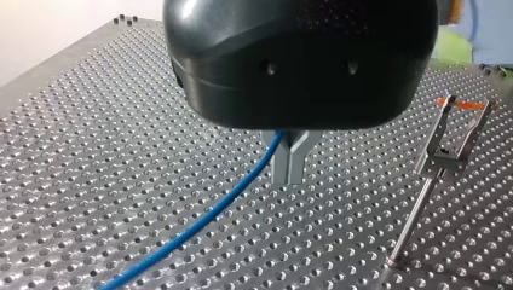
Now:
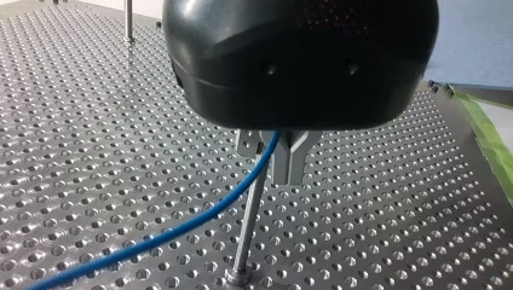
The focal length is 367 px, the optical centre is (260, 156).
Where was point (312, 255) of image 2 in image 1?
[441, 239]
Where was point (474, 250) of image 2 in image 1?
out of view
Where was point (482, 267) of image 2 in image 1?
out of view
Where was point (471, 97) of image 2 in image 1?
out of view
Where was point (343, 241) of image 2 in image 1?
[459, 225]
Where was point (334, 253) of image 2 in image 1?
[456, 236]
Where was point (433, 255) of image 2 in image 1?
out of view
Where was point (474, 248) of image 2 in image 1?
out of view
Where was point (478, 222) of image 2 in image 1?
out of view
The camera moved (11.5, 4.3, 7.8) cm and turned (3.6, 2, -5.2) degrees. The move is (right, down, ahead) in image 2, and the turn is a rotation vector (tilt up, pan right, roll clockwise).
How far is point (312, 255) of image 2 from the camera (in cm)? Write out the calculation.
Match in image 1: (441, 239)
Lens distortion: small
With the camera's turn undone = (441, 239) rotated by (-3.6, -2, 5.2) degrees = (419, 278)
Shift in x = 419 - 312 = 107 px
Pixels from centre = 419 - 260 = 159 px
Depth = (focal length × move right - pixels from centre × move ahead) / shift = (367 × 11.5 - 159 × 7.8) / 107 = (4220.5 - 1240.2) / 107 = 2980.3 / 107 = 27.9 cm
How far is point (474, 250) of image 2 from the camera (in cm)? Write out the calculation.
Match in image 1: out of view, so can't triangulate
Depth by eye ≈ 32.3 cm
